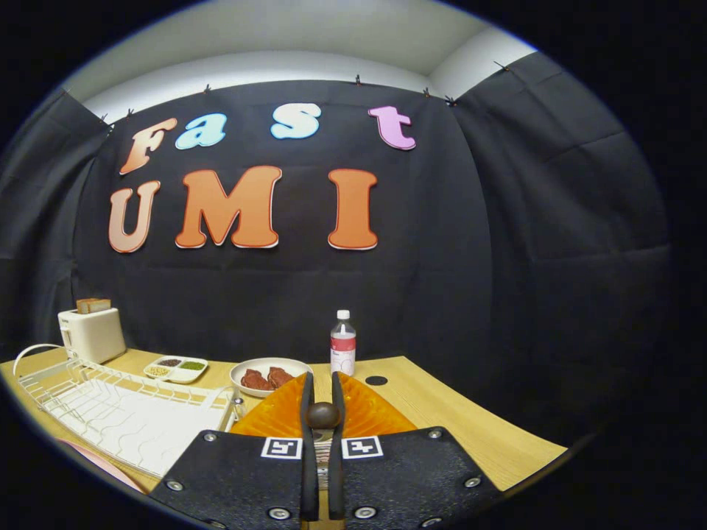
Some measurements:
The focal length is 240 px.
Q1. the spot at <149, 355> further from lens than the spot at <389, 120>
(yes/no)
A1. No.

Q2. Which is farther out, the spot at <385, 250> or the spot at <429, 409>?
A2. The spot at <385, 250> is farther.

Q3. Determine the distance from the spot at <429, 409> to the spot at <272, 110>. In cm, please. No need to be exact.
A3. Roughly 114 cm.

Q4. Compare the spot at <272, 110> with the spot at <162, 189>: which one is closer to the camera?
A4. The spot at <162, 189> is in front.

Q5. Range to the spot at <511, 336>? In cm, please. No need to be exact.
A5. 63 cm or so.

